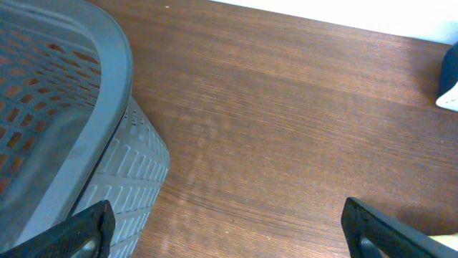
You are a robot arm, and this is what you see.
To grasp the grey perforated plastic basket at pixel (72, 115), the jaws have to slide left.
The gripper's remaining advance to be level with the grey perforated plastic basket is 31 cm.
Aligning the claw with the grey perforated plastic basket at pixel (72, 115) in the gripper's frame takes 28 cm left and 9 cm down.
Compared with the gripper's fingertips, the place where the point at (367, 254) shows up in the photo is lower.
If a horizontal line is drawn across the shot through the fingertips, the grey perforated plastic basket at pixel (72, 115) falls above it.
